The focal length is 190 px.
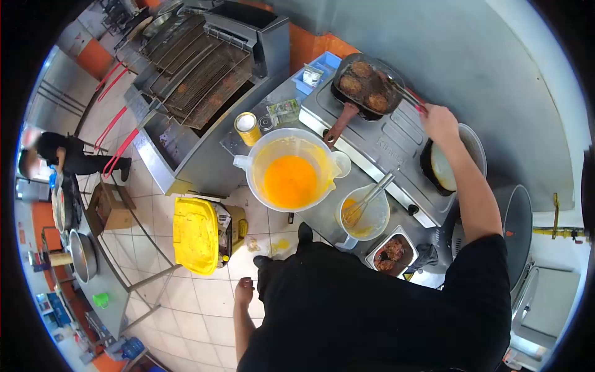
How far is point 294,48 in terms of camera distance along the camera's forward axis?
0.864 metres

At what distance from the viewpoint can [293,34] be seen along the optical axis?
2.530 feet

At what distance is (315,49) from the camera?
2.635 feet

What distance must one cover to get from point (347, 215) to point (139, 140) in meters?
1.020

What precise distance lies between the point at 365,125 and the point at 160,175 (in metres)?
0.826

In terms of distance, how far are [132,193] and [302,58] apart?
217.3 centimetres

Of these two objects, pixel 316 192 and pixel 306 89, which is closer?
pixel 316 192

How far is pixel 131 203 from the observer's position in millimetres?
1470

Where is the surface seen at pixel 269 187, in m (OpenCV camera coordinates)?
(-0.123, -0.019, 0.615)

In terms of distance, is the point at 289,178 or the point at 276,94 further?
the point at 276,94

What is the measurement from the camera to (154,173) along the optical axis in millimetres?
621

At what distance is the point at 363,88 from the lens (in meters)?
0.574

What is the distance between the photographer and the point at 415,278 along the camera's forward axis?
69.7 cm

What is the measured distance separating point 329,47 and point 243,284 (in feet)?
3.956

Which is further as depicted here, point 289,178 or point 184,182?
point 184,182

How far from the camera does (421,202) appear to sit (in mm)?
613

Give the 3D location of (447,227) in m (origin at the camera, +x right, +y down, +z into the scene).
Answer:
(0.662, 0.161, 0.712)

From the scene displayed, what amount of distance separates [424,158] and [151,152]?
1146 millimetres

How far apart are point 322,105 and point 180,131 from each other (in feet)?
2.155

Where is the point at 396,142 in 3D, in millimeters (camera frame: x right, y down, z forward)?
(321, -183, 613)

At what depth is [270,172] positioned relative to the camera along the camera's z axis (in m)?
0.622
